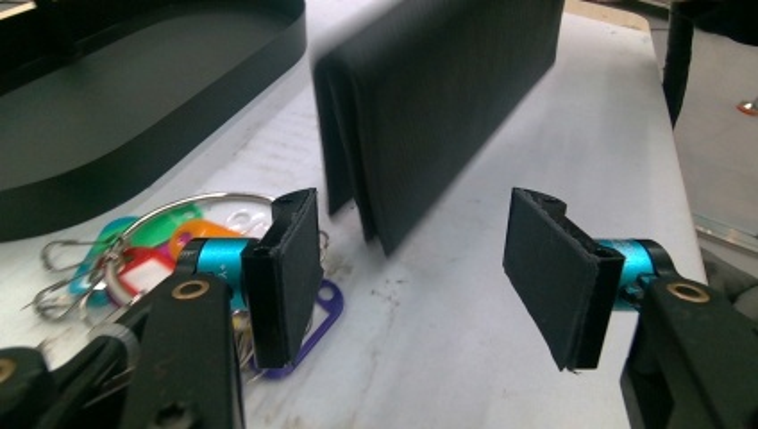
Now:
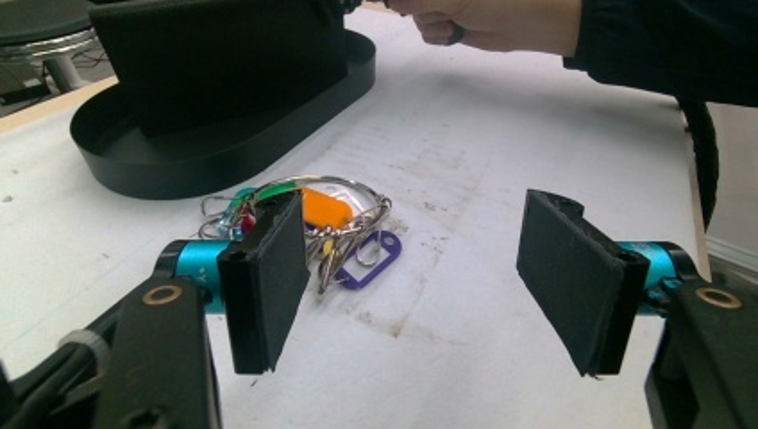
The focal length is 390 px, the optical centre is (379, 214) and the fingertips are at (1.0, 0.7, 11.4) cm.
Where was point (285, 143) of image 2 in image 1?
[187, 139]
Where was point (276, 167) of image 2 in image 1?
[169, 179]
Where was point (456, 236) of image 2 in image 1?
[417, 276]
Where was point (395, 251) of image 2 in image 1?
[336, 308]
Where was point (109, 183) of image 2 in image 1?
out of view
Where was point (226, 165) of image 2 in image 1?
[96, 177]
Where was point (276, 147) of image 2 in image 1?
[175, 145]
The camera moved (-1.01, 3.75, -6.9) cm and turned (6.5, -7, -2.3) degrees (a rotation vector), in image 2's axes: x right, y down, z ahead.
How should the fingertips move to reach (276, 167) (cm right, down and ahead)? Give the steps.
Same point in image 1: (169, 179)
Lens distortion: small
Corrected for the turn = (169, 179) rotated by (-6.5, 7, 2.3) degrees = (228, 217)
Parallax in y = 217 - 167 = 50 px
Pixels from centre = 217 - 214 = 3 px
Depth = (focal length · move down - pixels from centre · move ahead) / parallax = (390 · 3.75 - 3 · (-6.9)) / 50 = (1462.5 - (-20.7)) / 50 = 1483.2 / 50 = 29.7 cm
Right of the camera = (x - centre x) · depth / focal length = (276 - 379) · 29.7 / 390 = -7.8 cm
Down from the camera = (y - centre y) · depth / focal length = (167 - 214) · 29.7 / 390 = -3.6 cm
Offset = (right, down, depth) - fingertips = (-7.8, -3.6, 29.7) - (1.0, 0.7, 11.4) = (-8.8, -4.3, 18.3) cm
Between the fingers? no
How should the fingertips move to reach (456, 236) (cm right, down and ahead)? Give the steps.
Same point in image 1: (417, 276)
Lens distortion: small
Corrected for the turn = (417, 276) rotated by (-6.5, 7, 2.3) degrees = (464, 327)
Parallax in y = 327 - 236 = 91 px
Pixels from centre = 327 - 214 = 113 px
Depth = (focal length · move down - pixels from centre · move ahead) / parallax = (390 · 3.75 - 113 · (-6.9)) / 91 = (1462.5 - (-779.7)) / 91 = 2242.2 / 91 = 24.6 cm
Right of the camera = (x - centre x) · depth / focal length = (456 - 379) · 24.6 / 390 = 4.9 cm
Down from the camera = (y - centre y) · depth / focal length = (236 - 214) · 24.6 / 390 = 1.4 cm
Offset = (right, down, depth) - fingertips = (4.9, 1.4, 24.6) - (1.0, 0.7, 11.4) = (3.9, 0.7, 13.2) cm
Between the fingers? no
